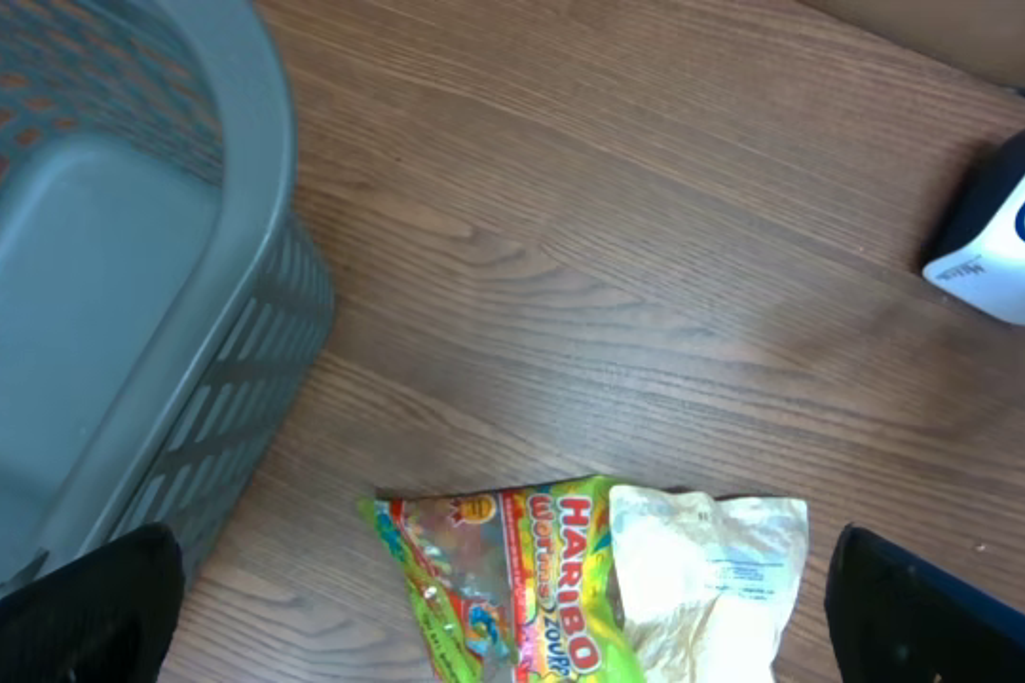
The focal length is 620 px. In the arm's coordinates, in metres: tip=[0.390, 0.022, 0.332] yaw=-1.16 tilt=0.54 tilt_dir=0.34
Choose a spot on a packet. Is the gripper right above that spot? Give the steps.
Packet: at (502, 553)
Going straight down, the gripper lands at: (476, 430)
Offset right in the picture ≈ 0.017 m
Offset up in the picture ≈ -0.074 m
Picture right, in the arm's axes = (cos(yaw), sin(yaw)) = (cos(-1.16), sin(-1.16)) = (0.399, -0.917)
Picture up, in the arm's axes = (-sin(yaw), cos(yaw)) = (0.917, 0.399)
Move = offset right × picture right + offset up × picture up = 0.017 × (0.399, -0.917) + (-0.074) × (0.917, 0.399) = (-0.061, -0.045) m
Target = tip + move = (0.390, 0.022) + (-0.061, -0.045) = (0.329, -0.023) m
Distance to move = √((-0.061)² + (-0.045)²) = 0.076 m
Lined up (within 0.02 m)? 0.076 ≥ 0.02, so no
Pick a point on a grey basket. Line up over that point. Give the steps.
Grey basket: at (109, 287)
Going straight down, the gripper lands at: (476, 430)
Offset right in the picture ≈ -0.262 m
Offset up in the picture ≈ 0.097 m
Picture right, in the arm's axes = (cos(yaw), sin(yaw)) = (cos(-1.16), sin(-1.16)) = (0.399, -0.917)
Picture up, in the arm's axes = (-sin(yaw), cos(yaw)) = (0.917, 0.399)
Move = offset right × picture right + offset up × picture up = -0.262 × (0.399, -0.917) + 0.097 × (0.917, 0.399) = (-0.016, 0.279) m
Target = tip + move = (0.390, 0.022) + (-0.016, 0.279) = (0.374, 0.301) m
Distance to move = √((-0.016)² + 0.279²) = 0.279 m
Lined up before the move (within 0.02 m)? 0.279 ≥ 0.02, so no
